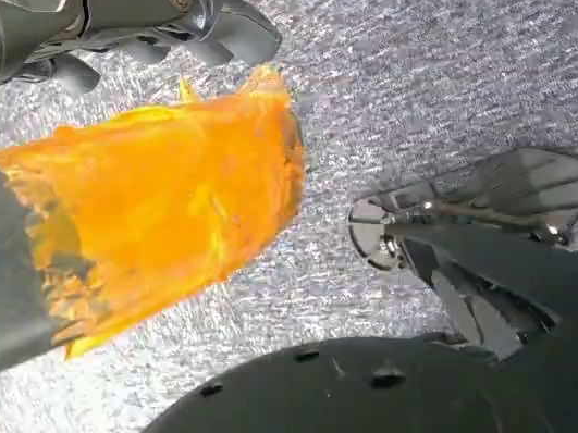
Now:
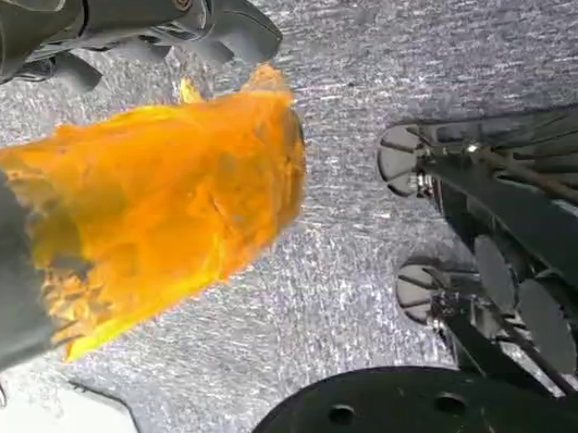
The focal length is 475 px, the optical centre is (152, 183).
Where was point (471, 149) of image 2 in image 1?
[428, 205]
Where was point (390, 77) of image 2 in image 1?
[341, 158]
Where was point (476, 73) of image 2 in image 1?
[414, 139]
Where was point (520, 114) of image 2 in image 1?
[465, 168]
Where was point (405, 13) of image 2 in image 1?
[336, 99]
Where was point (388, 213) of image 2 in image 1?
[379, 292]
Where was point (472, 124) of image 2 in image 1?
[425, 185]
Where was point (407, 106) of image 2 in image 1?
[364, 180]
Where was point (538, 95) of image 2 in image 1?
[475, 149]
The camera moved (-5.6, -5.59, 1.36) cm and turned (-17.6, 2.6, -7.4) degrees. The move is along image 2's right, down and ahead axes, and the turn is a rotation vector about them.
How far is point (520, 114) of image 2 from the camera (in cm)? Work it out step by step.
Match in image 1: (465, 168)
Lens distortion: too large to triangulate
Depth: about 47.1 cm
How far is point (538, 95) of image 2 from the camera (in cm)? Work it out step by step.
Match in image 1: (475, 149)
Lens distortion: too large to triangulate
Depth: about 46.6 cm
